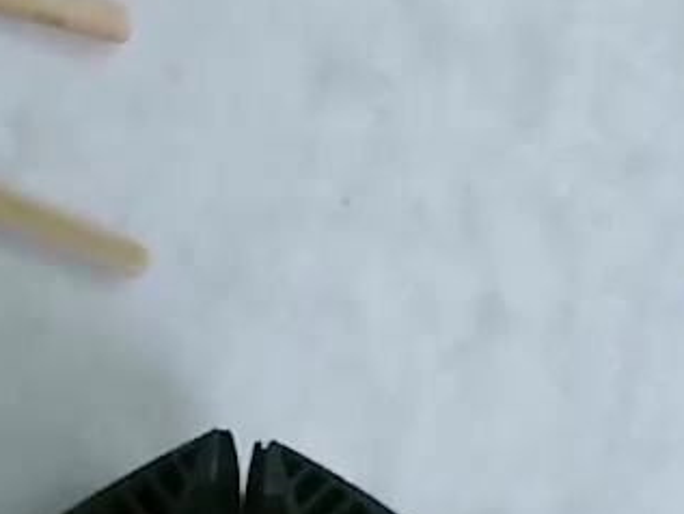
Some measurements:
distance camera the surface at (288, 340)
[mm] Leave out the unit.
165

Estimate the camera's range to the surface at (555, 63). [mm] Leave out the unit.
189

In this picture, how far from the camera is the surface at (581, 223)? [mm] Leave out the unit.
183

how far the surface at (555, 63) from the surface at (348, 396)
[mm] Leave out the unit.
76

